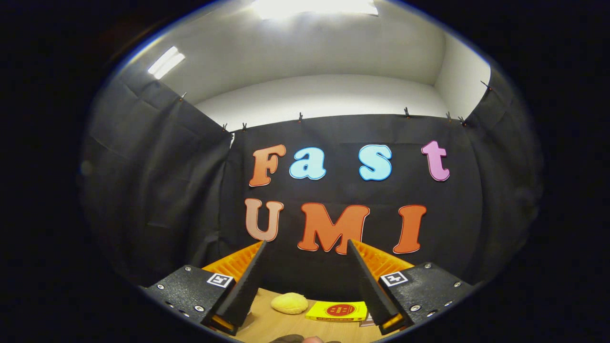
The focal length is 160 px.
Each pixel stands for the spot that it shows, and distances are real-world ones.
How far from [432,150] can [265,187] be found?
108.6 centimetres

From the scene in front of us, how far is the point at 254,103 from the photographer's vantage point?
6.700 ft

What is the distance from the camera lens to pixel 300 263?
757mm

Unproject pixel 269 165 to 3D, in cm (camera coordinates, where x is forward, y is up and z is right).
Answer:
(105.9, 9.9, -27.9)

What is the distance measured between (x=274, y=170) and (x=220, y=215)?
2.032 feet

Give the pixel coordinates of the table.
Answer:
(267, 323)

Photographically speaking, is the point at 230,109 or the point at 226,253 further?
the point at 230,109

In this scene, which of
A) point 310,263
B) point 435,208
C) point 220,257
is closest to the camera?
point 435,208

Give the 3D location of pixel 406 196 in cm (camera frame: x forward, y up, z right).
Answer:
(68.0, -10.7, 48.8)

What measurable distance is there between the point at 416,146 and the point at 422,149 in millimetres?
39

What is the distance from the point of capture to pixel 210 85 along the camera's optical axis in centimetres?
210.8

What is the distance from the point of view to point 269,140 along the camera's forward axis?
45.92 inches

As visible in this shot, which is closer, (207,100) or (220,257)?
(220,257)

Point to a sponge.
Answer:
(289,303)

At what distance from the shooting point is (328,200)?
2.703ft

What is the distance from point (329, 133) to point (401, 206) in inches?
25.88

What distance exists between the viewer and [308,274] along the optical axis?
0.720 m

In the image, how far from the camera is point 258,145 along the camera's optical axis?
3.941 feet

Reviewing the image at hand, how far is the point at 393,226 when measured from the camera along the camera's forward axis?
0.662 m
